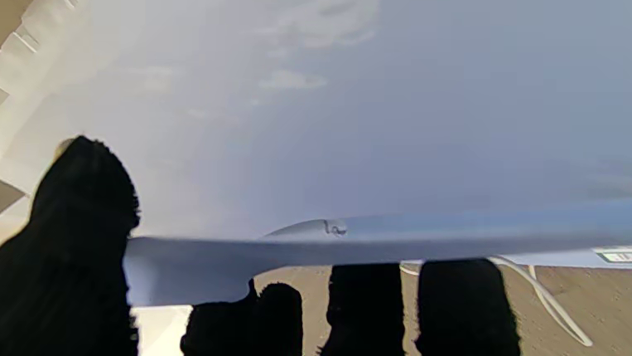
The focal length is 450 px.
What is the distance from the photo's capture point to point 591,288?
246 mm

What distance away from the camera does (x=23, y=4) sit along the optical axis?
1.170ft

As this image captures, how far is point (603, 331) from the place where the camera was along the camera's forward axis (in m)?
0.26

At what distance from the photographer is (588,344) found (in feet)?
0.88

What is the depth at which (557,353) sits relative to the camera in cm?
28.4

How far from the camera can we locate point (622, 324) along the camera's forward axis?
24.9 cm
